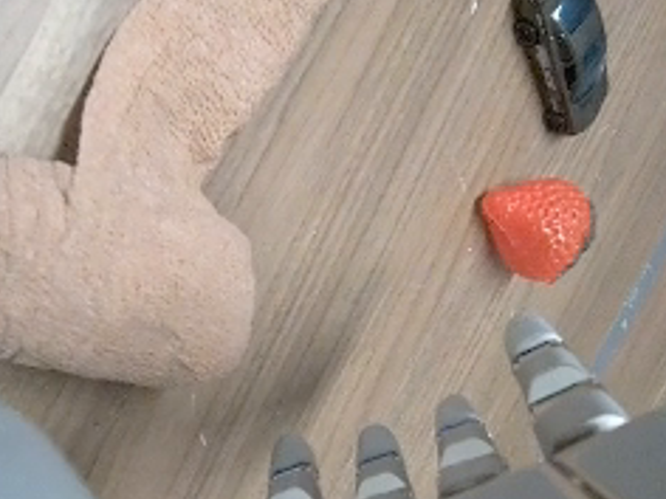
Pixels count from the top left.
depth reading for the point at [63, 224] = 15 centimeters
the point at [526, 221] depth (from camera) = 29 centimeters
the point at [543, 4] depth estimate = 28 centimeters
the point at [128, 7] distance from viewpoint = 19 centimeters
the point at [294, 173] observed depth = 24 centimeters
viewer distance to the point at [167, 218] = 17 centimeters
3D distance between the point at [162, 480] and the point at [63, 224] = 12 centimeters
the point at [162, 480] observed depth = 23 centimeters
